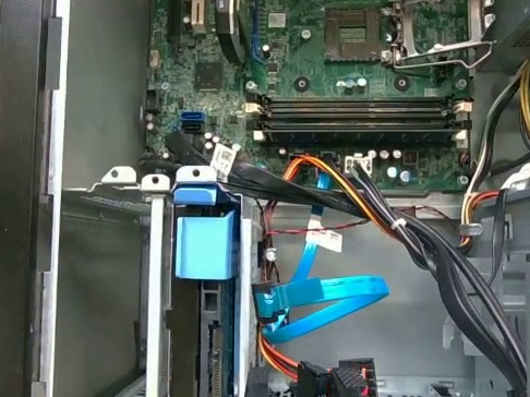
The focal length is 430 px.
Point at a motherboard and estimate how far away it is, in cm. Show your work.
Position in the image: (272, 69)
Edges: (148, 74), (469, 74)
Size in pixels = 469 - 148 = 321 px
Actual size: about 24.3 cm
Distance = focal length * actual size / size in pixels = 430 * 24.3 / 321 = 32.6 cm
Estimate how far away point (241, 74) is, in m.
0.33
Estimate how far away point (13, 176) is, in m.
0.17
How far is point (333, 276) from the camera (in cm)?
33.2
